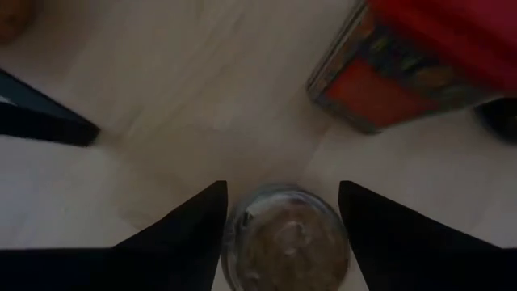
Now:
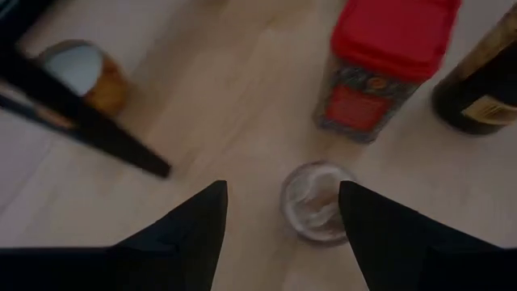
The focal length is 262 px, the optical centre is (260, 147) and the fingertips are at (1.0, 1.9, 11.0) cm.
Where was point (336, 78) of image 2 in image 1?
[360, 48]
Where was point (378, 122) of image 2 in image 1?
[400, 121]
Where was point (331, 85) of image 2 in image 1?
[348, 56]
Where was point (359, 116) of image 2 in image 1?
[377, 108]
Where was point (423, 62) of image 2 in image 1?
out of view
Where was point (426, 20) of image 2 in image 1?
out of view
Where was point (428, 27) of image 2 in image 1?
out of view
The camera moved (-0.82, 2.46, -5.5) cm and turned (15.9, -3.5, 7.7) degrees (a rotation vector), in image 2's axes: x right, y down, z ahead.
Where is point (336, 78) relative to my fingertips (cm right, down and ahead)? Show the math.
Same point in image 1: (360, 48)
Lens distortion: small
With the camera's turn undone = (360, 48) rotated by (-15.9, 3.5, -7.7) degrees = (362, 111)
Parallax in y = 111 − 78 = 33 px
Pixels from centre = 111 − 147 = -36 px
Depth = (focal length × move down − pixels from centre × move ahead) / parallax = (262 × 2.46 − (-36) × (-5.5)) / 33 = (644.52 − 198) / 33 = 446.52 / 33 = 13.5 cm
Right of the camera = (x − centre x) × depth / focal length = (336 − 260) × 13.5 / 262 = 3.9 cm
Down from the camera = (y − centre y) × depth / focal length = (78 − 147) × 13.5 / 262 = -3.6 cm
From the fingertips = (right, down, depth) − fingertips = (3.9, -3.6, 13.5) − (1.0, 1.9, 11.0) = (2.9, -5.5, 2.5) cm
Between the fingers? no
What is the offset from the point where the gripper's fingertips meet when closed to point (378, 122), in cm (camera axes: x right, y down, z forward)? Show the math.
Same point in image 1: (400, 121)
Lens distortion: small
With the camera's turn undone = (400, 121) rotated by (-15.9, 3.5, -7.7) degrees = (421, 174)
Parallax in y = 174 − 122 = 52 px
Pixels from centre = 174 − 147 = 27 px
Depth = (focal length × move down − pixels from centre × move ahead) / parallax = (262 × 2.46 − 27 × (-5.5)) / 52 = (644.52 − (-148.5)) / 52 = 793.02 / 52 = 15.3 cm
Right of the camera = (x − centre x) × depth / focal length = (378 − 260) × 15.3 / 262 = 6.9 cm
Down from the camera = (y − centre y) × depth / focal length = (122 − 147) × 15.3 / 262 = -1.5 cm
From the fingertips = (right, down, depth) − fingertips = (6.9, -1.5, 15.3) − (1.0, 1.9, 11.0) = (5.9, -3.4, 4.3) cm
Between the fingers? no
